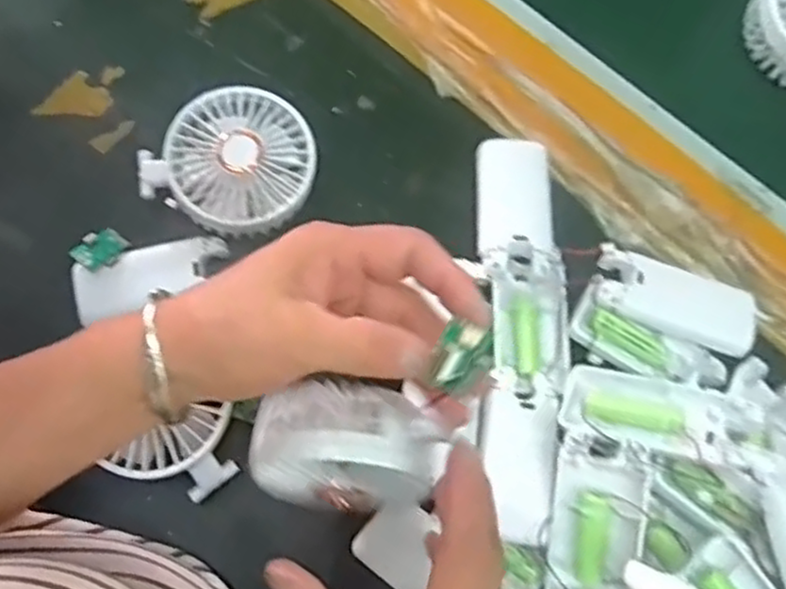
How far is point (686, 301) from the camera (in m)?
0.427
